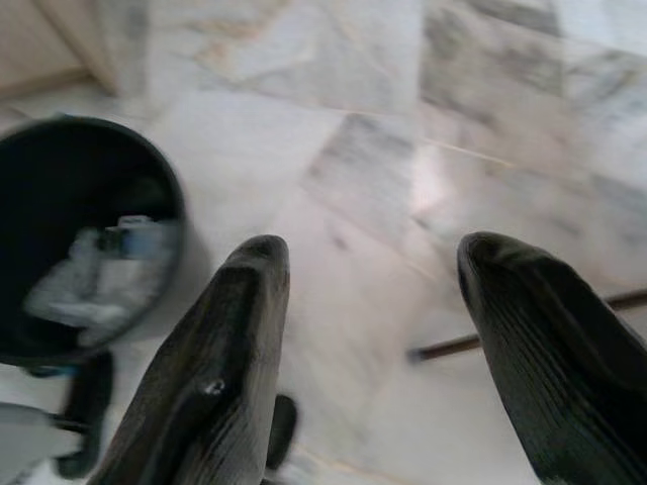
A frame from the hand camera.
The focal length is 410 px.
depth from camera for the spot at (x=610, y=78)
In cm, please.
Its depth is about 88.8 cm.
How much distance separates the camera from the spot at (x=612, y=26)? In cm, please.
About 91.3 cm.
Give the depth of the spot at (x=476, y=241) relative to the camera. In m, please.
It's about 0.088 m away.
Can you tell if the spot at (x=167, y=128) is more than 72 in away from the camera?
no
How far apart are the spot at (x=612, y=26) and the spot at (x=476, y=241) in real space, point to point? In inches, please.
Somewhere around 44.5 in.
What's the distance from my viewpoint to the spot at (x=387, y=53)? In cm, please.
Roughly 87.9 cm from the viewpoint.
